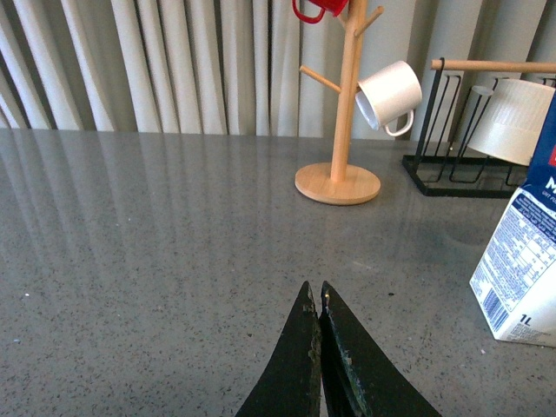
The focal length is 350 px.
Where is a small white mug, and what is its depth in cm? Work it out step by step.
Position in the image: (390, 96)
Edges: (363, 117), (420, 86)
Size in pixels = sqrt((420 - 363)^2 + (117 - 86)^2) = 65 px
Real size: about 8.5 cm
Depth = focal length * real size / size in pixels = 350 * 8.5 / 65 = 45.8 cm
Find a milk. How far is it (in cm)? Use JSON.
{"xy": [520, 274], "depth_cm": 26.8}
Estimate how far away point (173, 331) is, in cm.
28.4
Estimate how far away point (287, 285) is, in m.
0.338
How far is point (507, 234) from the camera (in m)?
0.290
